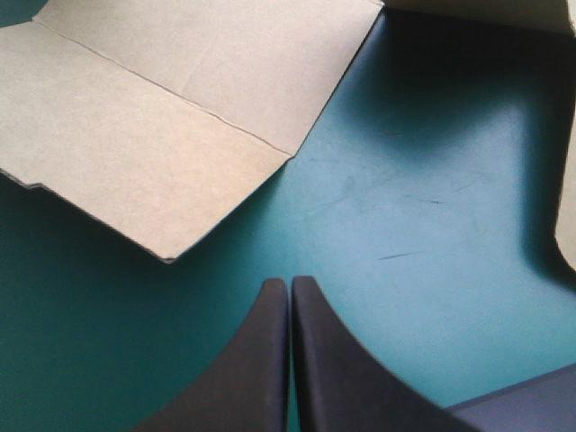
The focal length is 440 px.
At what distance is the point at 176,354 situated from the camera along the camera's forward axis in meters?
0.209

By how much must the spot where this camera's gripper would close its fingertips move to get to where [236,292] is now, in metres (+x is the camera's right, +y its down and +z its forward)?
(-0.025, 0.016, 0.094)

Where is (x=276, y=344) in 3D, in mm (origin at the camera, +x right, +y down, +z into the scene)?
(-1, 28, 84)

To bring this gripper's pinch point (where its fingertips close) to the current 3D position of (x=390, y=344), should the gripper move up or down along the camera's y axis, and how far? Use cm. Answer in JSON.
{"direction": "down", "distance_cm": 3.7}

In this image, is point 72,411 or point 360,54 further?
point 360,54

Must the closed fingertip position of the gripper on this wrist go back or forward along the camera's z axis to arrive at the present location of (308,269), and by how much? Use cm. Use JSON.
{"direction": "forward", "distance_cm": 9.4}

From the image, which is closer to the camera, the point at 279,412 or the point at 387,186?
the point at 279,412

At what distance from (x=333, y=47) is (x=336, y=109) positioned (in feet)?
0.120

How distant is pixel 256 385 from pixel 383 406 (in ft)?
0.064

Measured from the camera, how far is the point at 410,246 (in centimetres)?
21.4

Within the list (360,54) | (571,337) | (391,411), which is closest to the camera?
(391,411)

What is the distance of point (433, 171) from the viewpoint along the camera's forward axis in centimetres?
22.2

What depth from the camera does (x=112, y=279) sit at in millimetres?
220

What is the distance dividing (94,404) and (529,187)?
228mm

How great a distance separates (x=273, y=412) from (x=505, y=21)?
0.782 ft

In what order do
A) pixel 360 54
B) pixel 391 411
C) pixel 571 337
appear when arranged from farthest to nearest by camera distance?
1. pixel 360 54
2. pixel 571 337
3. pixel 391 411

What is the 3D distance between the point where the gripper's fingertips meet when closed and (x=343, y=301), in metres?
0.095

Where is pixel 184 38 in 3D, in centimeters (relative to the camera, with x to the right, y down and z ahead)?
(-5.6, -8.8, 25.2)

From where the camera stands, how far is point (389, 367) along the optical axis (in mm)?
200

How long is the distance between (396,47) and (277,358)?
0.204 metres

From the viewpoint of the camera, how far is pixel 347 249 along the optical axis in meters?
0.215

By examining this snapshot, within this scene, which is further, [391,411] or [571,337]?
[571,337]

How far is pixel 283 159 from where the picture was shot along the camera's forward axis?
22.6 cm

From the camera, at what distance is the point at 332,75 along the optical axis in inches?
9.44

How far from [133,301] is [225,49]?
14.2 centimetres

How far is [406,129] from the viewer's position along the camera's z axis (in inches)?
9.01

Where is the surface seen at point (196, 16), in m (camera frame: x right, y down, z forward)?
(-0.050, -0.101, 0.255)
